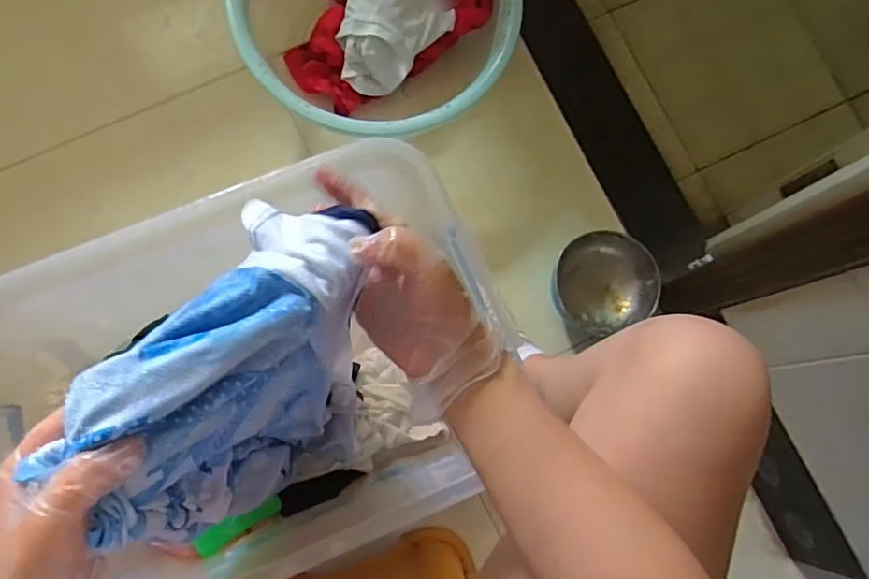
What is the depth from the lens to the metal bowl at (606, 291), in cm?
80.4
